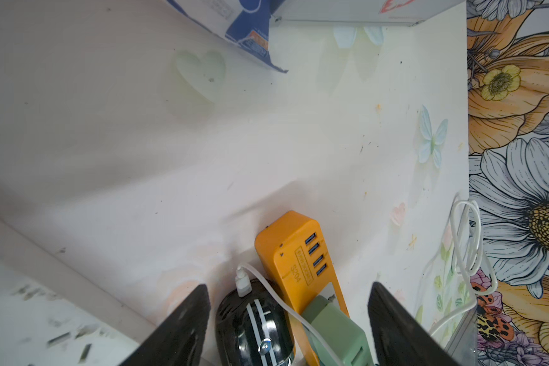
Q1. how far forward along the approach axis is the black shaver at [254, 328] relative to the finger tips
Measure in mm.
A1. 30 millimeters

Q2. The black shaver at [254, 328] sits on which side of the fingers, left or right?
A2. Left

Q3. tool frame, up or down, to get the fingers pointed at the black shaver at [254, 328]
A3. Down

